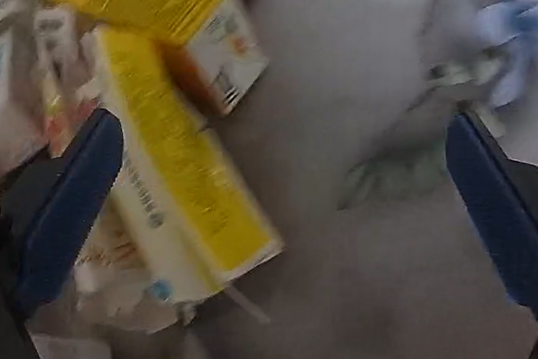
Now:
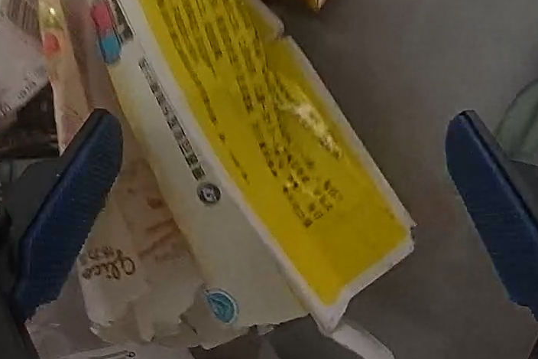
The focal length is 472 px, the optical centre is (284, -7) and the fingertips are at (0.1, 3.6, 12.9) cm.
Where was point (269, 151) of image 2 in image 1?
[193, 192]
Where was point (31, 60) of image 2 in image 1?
[28, 135]
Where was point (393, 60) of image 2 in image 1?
[273, 147]
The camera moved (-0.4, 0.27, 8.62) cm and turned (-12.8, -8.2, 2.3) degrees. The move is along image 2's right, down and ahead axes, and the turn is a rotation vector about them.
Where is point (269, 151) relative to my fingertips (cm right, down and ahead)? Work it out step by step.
In image 1: (193, 192)
Lens distortion: too large to triangulate
Depth ≈ 10.0 cm
Right of the camera ≈ -0.3 cm
Down from the camera ≈ 3.5 cm
From the fingertips = (right, down, depth) - fingertips = (-0.3, 3.5, 10.0) - (0.1, 3.6, 12.9) = (-0.4, -0.1, -2.9) cm
If I closed now, would that point be between the fingertips? maybe
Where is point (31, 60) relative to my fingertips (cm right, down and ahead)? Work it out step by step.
In image 1: (28, 135)
Lens distortion: too large to triangulate
Depth ≈ 16.8 cm
Right of the camera ≈ -10.1 cm
Down from the camera ≈ 2.7 cm
From the fingertips = (right, down, depth) - fingertips = (-10.1, 2.7, 16.8) - (0.1, 3.6, 12.9) = (-10.2, -0.9, 3.9) cm
If I closed now, would that point be between the fingertips? no
